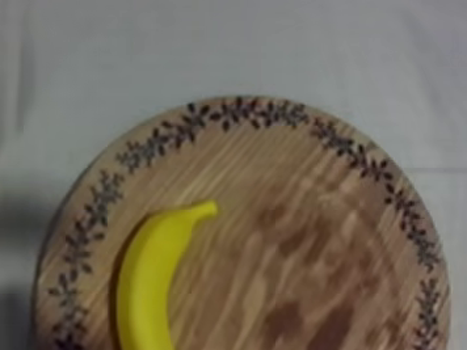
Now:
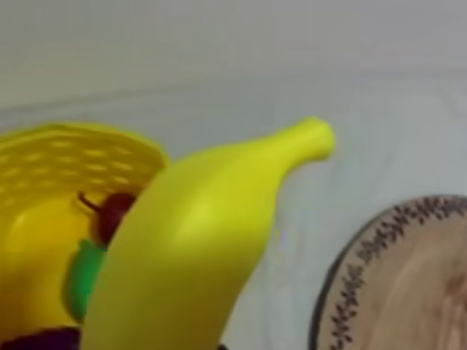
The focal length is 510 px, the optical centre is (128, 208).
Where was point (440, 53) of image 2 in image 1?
out of view
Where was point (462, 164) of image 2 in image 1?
[308, 64]
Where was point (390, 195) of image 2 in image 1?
[189, 89]
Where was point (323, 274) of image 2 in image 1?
[72, 180]
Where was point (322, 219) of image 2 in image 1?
[84, 110]
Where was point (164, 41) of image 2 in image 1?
out of view
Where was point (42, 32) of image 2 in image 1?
out of view
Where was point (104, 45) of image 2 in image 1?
out of view
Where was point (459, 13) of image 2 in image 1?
out of view
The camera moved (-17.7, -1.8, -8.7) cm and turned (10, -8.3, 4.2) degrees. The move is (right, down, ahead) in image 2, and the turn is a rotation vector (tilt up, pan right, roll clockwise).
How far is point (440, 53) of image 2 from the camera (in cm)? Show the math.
Same point in image 1: out of view, so can't triangulate
Depth by eye ≈ 50.6 cm
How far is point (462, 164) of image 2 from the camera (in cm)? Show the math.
Same point in image 1: (308, 64)
Lens distortion: too large to triangulate
Depth by eye ≈ 50.0 cm
